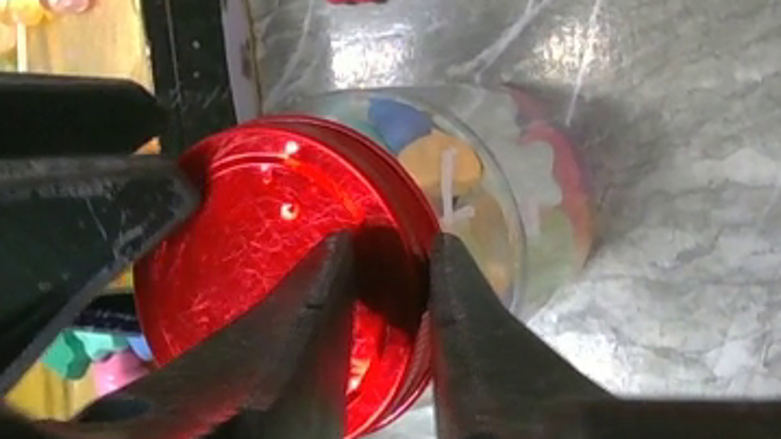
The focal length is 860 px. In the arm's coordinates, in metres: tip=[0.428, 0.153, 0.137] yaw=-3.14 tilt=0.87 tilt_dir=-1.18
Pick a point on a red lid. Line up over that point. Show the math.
Red lid: pixel (286, 181)
Where the gripper would land: (390, 255)
Error right in the picture ~ -0.020 m
Error up in the picture ~ 0.012 m
Picture right, in the arm's axes = (cos(yaw), sin(yaw)) = (cos(-3.14), sin(-3.14)) = (-1.000, -0.002)
Picture up, in the arm's axes = (-sin(yaw), cos(yaw)) = (0.002, -1.000)
Move = error right * picture right + error up * picture up = -0.020 * (-1.000, -0.002) + 0.012 * (0.002, -1.000) = (0.020, -0.012) m
Goal = tip + move = (0.428, 0.153) + (0.020, -0.012) = (0.448, 0.141) m
Distance to move = sqrt(0.020**2 + (-0.012)**2) = 0.023 m
Lined up to begin with (within 0.02 m)? 0.023 >= 0.02, so no
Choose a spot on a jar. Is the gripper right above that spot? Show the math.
Jar: pixel (499, 170)
Where the gripper would land: (390, 255)
Error right in the picture ~ -0.002 m
Error up in the picture ~ 0.008 m
Picture right, in the arm's axes = (cos(yaw), sin(yaw)) = (cos(-3.14), sin(-3.14)) = (-1.000, -0.002)
Picture up, in the arm's axes = (-sin(yaw), cos(yaw)) = (0.002, -1.000)
Move = error right * picture right + error up * picture up = -0.002 * (-1.000, -0.002) + 0.008 * (0.002, -1.000) = (0.002, -0.008) m
Goal = tip + move = (0.428, 0.153) + (0.002, -0.008) = (0.430, 0.145) m
Distance to move = sqrt(0.002**2 + (-0.008)**2) = 0.008 m
Lined up (within 0.02 m)? 0.008 < 0.02, so yes
